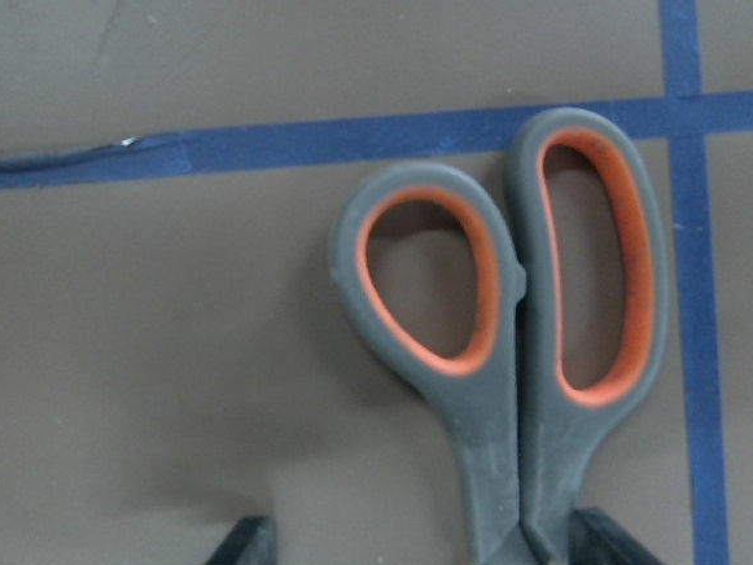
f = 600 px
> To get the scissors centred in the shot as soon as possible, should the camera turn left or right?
right
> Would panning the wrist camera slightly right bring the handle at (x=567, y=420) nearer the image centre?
yes
